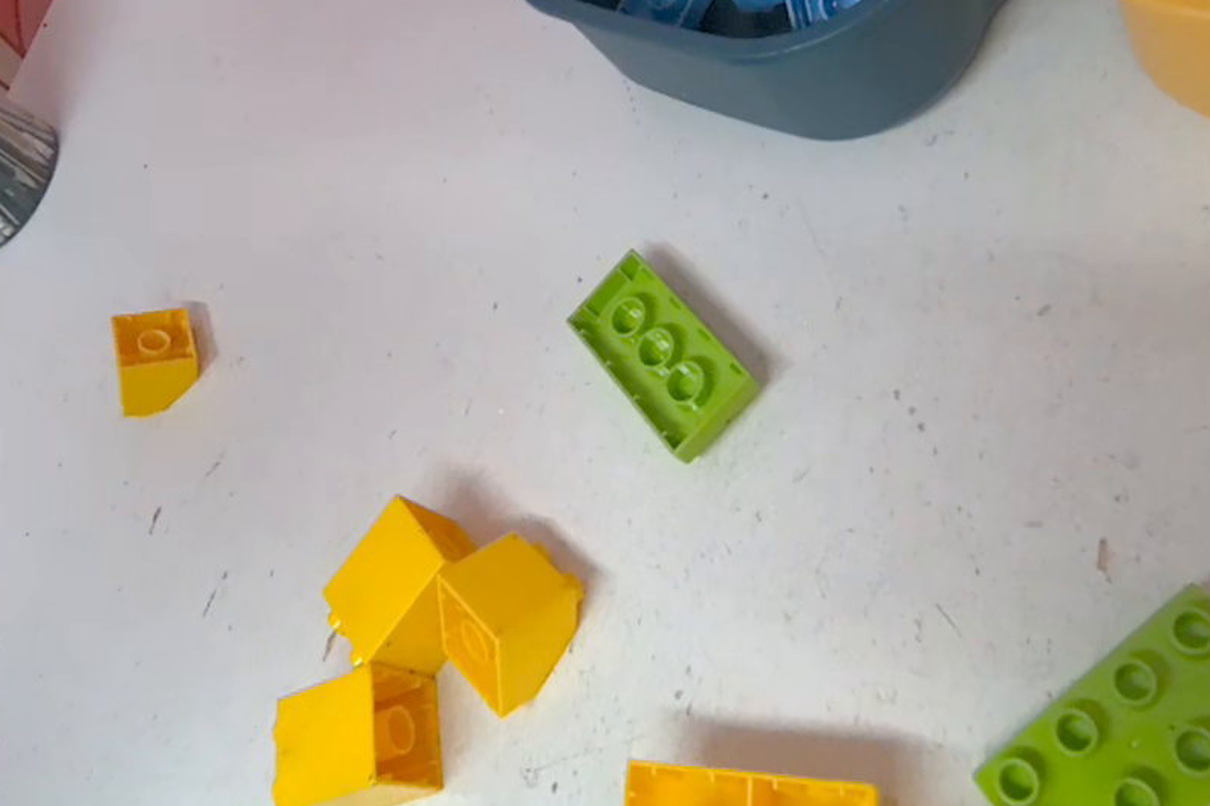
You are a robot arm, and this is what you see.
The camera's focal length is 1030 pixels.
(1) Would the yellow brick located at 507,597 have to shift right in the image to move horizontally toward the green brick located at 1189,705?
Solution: yes
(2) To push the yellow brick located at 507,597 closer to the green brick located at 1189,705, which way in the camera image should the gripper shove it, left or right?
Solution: right
